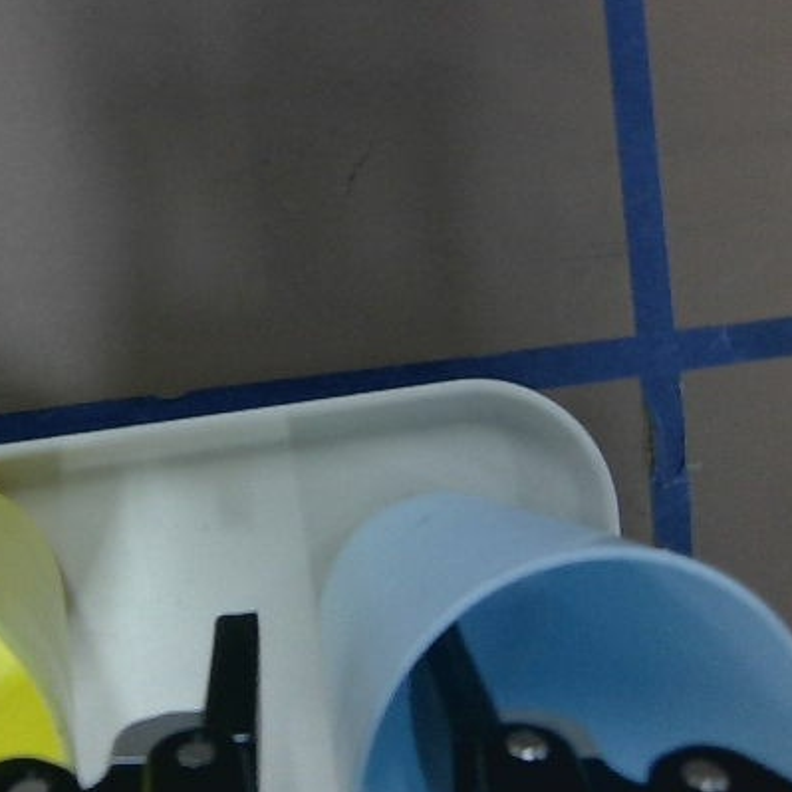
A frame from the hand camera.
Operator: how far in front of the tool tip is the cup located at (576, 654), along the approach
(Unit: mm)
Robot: approximately 35 mm
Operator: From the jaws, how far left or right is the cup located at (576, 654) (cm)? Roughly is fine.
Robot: right by 5 cm
